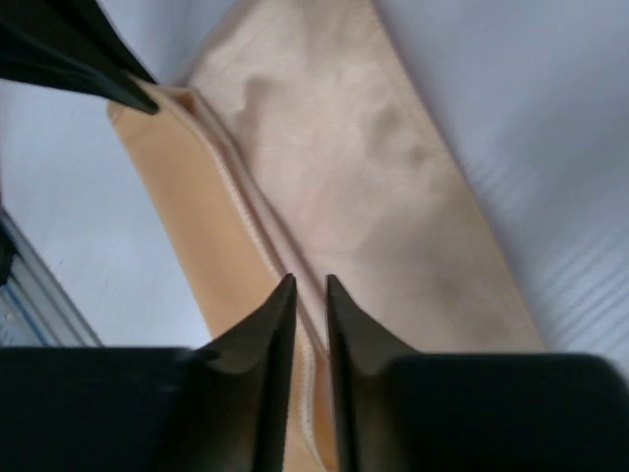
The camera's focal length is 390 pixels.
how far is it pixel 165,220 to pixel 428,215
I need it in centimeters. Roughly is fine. 17 centimeters.
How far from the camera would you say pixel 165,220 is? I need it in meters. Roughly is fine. 0.25 meters.
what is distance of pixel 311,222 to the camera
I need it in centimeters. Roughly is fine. 21 centimeters.
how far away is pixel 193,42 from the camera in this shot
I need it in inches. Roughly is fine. 9 inches.
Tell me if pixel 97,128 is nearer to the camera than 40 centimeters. Yes.
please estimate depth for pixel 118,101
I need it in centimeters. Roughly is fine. 20 centimeters.
